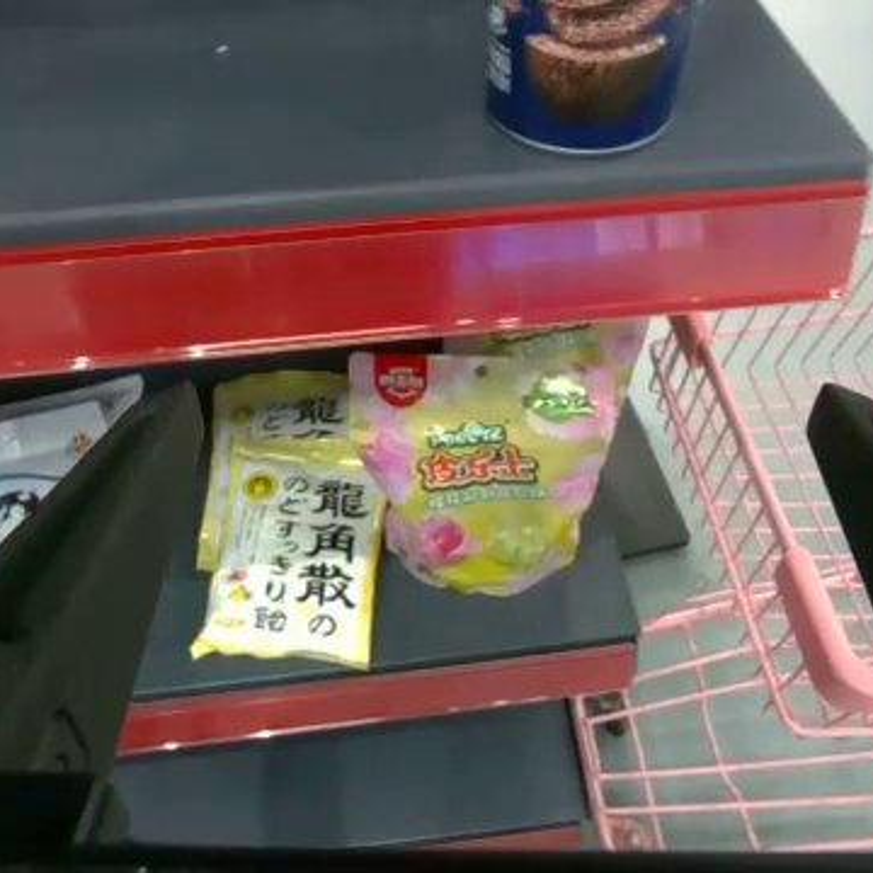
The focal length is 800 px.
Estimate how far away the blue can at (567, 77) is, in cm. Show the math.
True span ≈ 6.0 cm
Opposite edges: (488, 77), (680, 77)
Span in pixels = 680 - 488 = 192 px
Distance = focal length · true span / span in pixels = 800 · 6.0 / 192 = 25.0 cm
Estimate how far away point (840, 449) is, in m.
0.117
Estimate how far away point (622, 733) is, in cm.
99.4
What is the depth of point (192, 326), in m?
0.253
